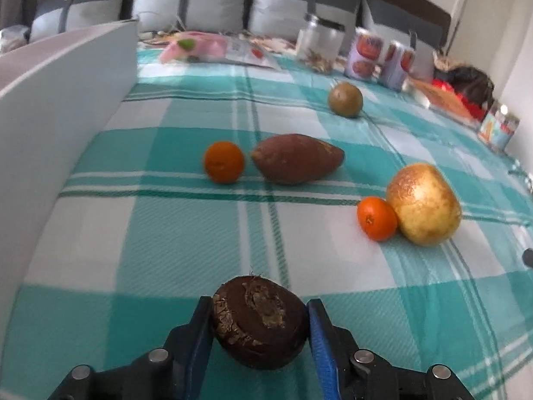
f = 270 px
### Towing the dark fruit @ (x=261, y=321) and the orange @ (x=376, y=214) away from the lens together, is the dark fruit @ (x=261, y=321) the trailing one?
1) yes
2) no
1

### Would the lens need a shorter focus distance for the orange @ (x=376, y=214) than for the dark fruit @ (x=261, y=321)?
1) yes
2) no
2

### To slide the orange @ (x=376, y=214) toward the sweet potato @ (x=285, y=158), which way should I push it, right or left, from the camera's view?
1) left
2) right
1

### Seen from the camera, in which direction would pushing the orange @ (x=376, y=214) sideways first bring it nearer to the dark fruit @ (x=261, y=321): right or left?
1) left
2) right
1

